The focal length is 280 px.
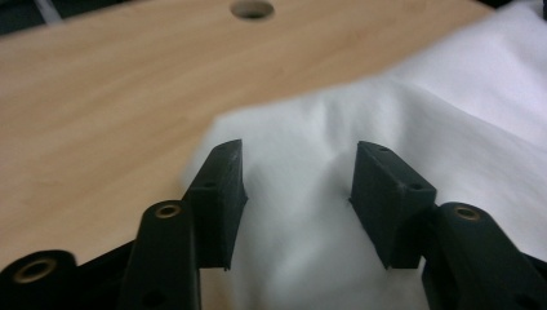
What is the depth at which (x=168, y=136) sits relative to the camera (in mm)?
205

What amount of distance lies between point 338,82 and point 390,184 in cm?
18.6

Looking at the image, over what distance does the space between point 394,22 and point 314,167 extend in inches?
9.22

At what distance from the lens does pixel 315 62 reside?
26.5cm

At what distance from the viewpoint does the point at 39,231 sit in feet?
0.53

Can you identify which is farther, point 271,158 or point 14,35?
point 14,35

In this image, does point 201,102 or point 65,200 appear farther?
point 201,102

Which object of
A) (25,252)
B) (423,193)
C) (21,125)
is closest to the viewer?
(423,193)

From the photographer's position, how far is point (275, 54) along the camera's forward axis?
0.27 metres

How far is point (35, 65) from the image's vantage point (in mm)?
245

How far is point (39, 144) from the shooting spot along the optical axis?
19.6 cm

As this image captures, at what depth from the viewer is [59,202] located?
172 millimetres

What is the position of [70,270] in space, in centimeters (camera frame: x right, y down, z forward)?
(-4.1, 2.4, 5.6)

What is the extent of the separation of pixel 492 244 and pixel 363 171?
0.150 ft

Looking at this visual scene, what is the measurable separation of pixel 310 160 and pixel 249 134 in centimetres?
4.7

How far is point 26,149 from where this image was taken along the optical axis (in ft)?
0.63

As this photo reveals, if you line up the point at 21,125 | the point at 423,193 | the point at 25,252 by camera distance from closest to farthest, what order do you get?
the point at 423,193 → the point at 25,252 → the point at 21,125

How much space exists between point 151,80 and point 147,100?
0.079 feet

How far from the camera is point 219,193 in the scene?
0.247 ft

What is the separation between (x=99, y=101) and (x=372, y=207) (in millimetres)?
224

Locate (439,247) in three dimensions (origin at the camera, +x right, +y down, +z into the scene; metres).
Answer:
(0.041, 0.023, 0.068)

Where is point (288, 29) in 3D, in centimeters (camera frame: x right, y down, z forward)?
(1.7, -13.3, 29.6)

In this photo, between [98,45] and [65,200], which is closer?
[65,200]
